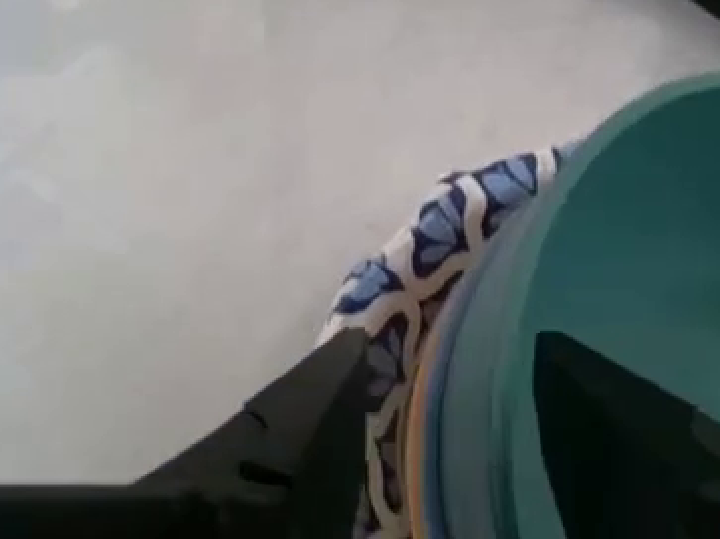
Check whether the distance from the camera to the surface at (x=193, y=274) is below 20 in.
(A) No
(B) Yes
(B)
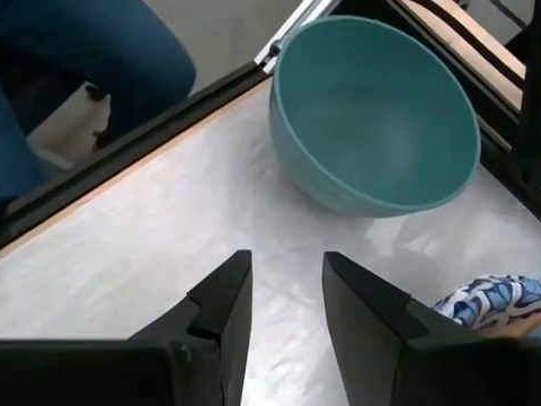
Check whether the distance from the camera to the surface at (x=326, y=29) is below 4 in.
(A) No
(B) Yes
(A)
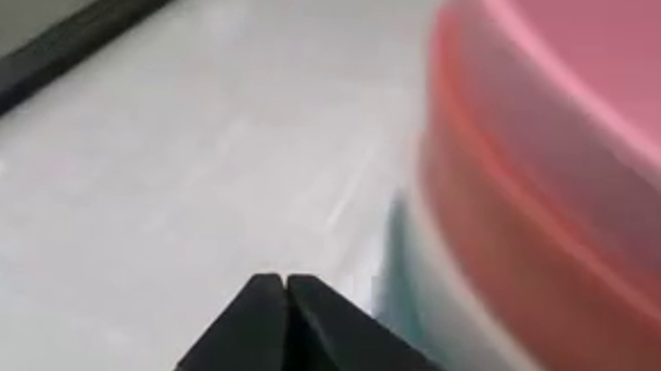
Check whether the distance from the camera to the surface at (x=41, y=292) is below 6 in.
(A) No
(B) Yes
(A)
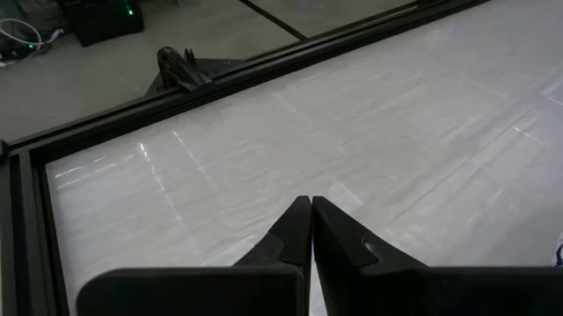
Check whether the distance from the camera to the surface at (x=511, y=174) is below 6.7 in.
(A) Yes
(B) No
(B)
